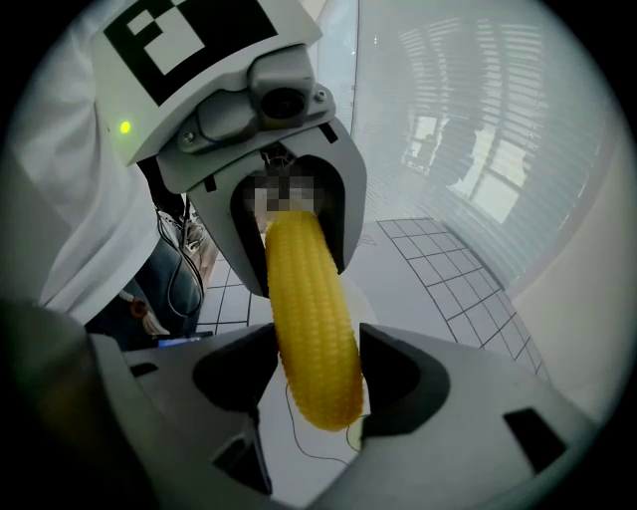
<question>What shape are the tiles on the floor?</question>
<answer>Square or rectangular</answer>
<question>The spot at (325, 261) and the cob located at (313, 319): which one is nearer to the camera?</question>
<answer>cob located at (313, 319)</answer>
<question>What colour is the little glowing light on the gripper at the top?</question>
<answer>Yellow-green</answer>
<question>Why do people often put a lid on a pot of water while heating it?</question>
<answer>So it boils faster</answer>
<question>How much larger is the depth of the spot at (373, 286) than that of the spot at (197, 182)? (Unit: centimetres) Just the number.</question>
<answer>17.0</answer>
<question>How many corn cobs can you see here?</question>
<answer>One</answer>
